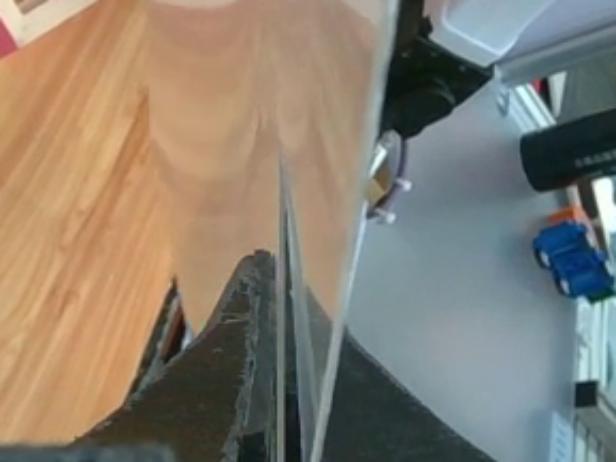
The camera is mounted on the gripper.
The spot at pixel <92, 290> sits 49.9 centimeters from the camera.
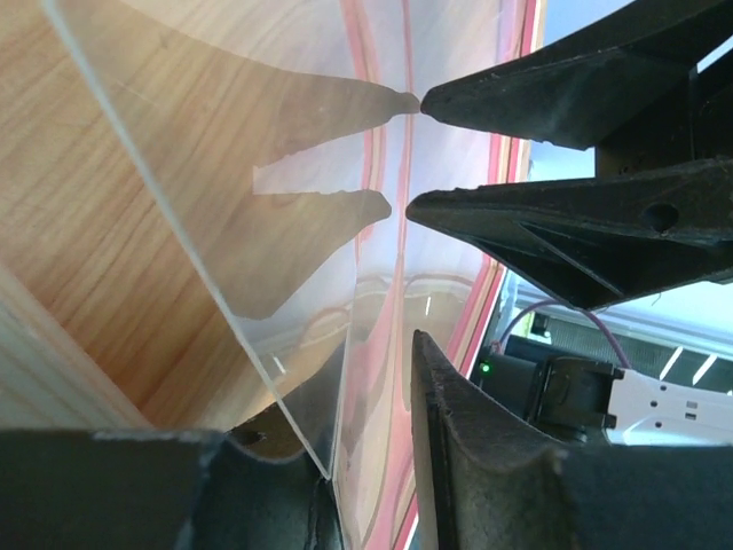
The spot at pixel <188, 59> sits 8.8 centimeters from the camera.
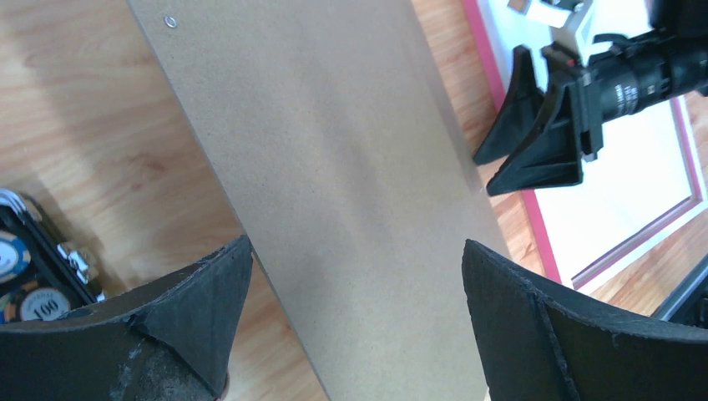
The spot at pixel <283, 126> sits 24.6 centimeters from the camera.
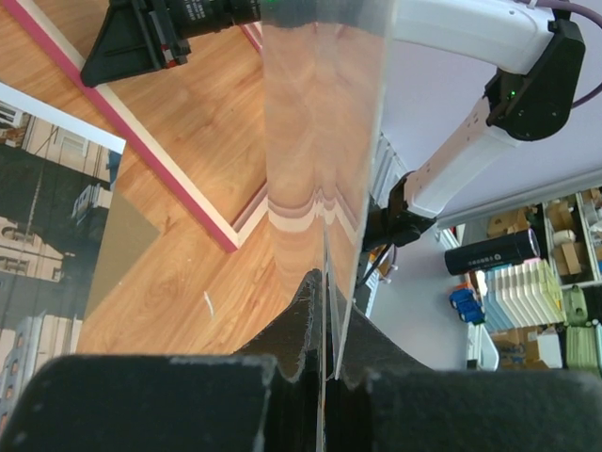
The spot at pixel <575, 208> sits 412.7 centimeters from the camera.
